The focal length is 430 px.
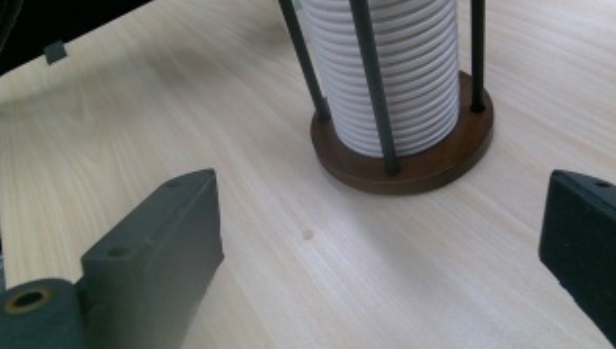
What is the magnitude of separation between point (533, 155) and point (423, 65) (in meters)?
0.082

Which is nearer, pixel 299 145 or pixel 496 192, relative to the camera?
pixel 496 192

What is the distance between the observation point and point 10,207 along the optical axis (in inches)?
12.08

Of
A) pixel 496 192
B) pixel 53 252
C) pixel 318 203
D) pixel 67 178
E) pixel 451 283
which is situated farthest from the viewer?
pixel 67 178

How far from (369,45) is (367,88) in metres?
0.034

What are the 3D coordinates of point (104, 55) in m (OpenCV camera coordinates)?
(-0.202, -0.119, 0.437)

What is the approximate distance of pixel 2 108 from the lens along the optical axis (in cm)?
41.5

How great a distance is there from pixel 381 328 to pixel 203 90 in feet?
0.784

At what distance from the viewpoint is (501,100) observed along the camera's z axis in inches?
9.70

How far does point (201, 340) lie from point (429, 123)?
150 mm

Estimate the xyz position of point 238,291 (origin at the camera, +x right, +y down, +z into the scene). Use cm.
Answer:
(-3.3, 5.7, 21.2)

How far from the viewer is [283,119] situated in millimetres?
291

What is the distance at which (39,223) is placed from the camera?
11.34 inches

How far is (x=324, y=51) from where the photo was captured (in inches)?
7.61

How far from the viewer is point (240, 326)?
0.654ft

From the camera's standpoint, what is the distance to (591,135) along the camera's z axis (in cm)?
21.2

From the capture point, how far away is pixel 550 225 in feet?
0.295

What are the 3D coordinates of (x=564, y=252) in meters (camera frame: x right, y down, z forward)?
(0.055, 0.017, 0.086)

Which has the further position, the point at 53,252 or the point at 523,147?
the point at 53,252

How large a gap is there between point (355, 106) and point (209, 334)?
0.418ft

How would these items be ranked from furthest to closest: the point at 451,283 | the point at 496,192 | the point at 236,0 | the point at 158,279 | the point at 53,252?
1. the point at 236,0
2. the point at 53,252
3. the point at 496,192
4. the point at 451,283
5. the point at 158,279

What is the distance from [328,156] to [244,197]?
55 mm

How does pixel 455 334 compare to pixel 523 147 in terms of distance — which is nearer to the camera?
pixel 455 334
